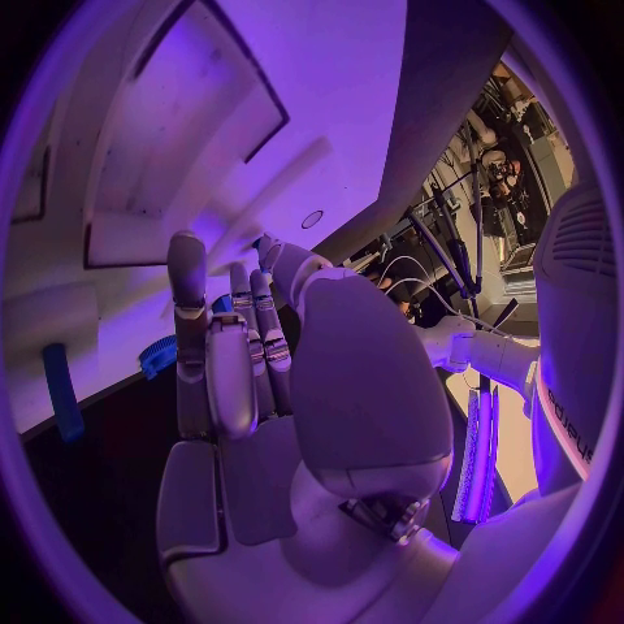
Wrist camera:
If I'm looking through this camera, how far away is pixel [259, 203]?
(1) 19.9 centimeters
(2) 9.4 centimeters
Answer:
(2)
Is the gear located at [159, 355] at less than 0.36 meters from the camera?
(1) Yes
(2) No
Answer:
(1)
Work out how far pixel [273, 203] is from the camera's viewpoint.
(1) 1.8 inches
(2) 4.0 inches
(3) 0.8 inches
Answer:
(2)
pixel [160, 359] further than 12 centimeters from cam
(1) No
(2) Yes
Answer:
(2)
